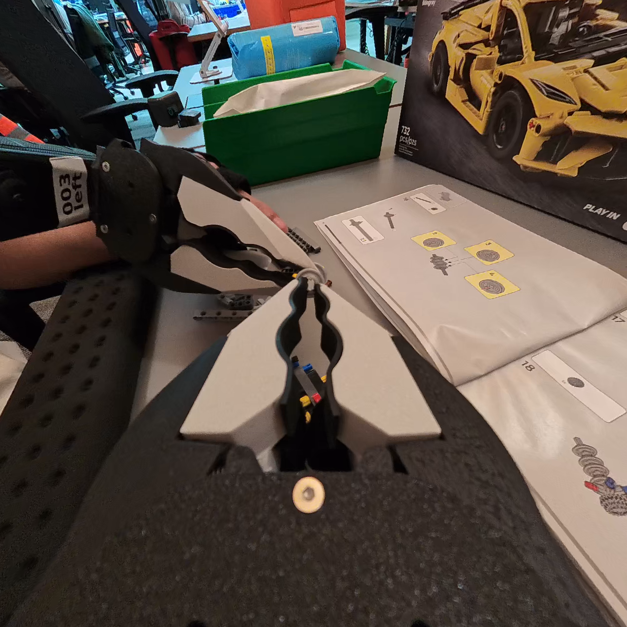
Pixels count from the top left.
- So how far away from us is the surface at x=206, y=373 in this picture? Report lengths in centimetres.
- 8.1 centimetres
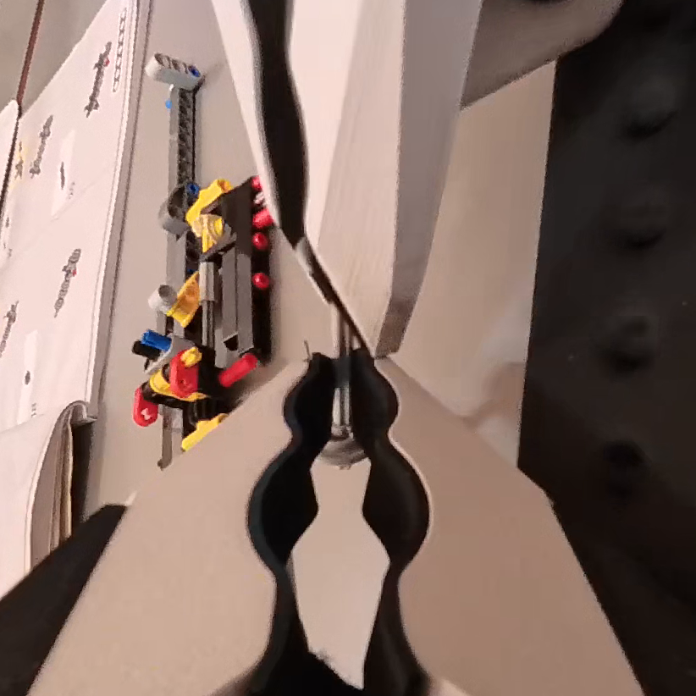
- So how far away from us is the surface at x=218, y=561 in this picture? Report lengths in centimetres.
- 8.3 centimetres
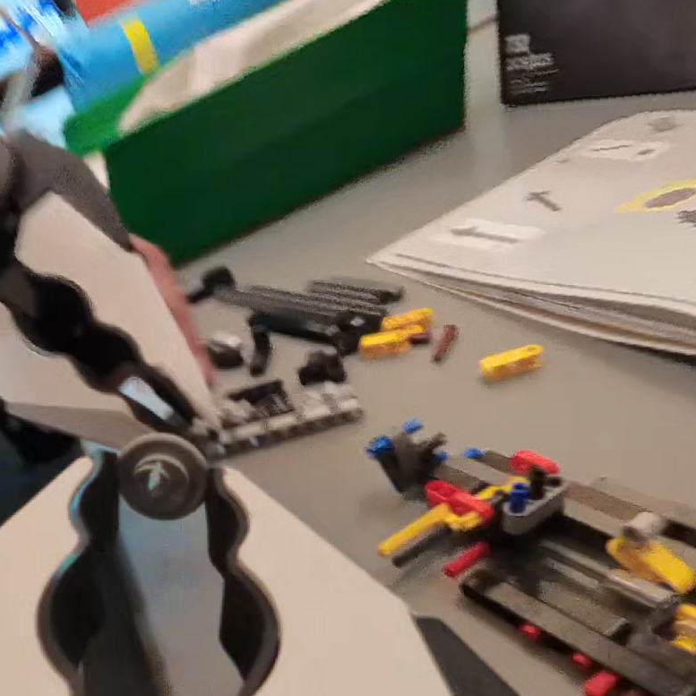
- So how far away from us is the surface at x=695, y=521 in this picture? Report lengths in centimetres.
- 24.1 centimetres
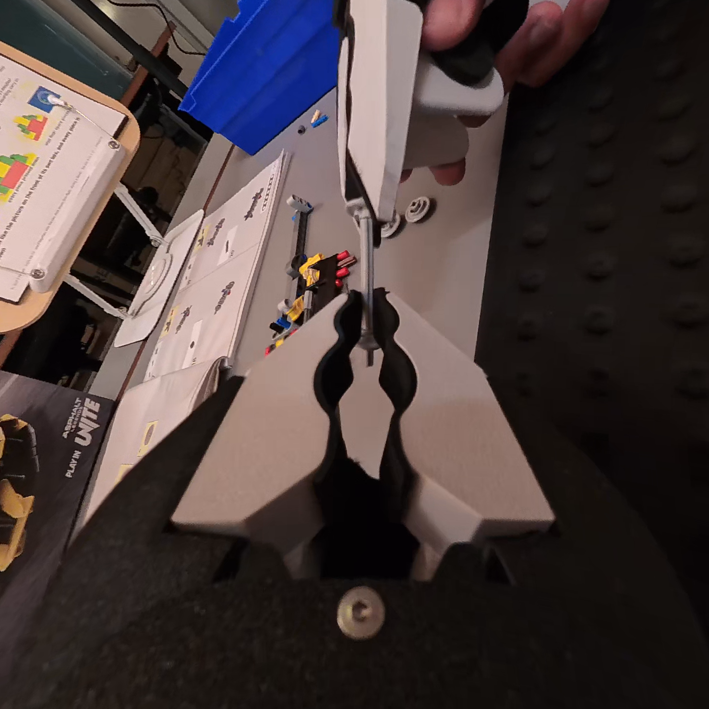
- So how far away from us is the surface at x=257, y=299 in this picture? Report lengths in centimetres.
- 36.1 centimetres
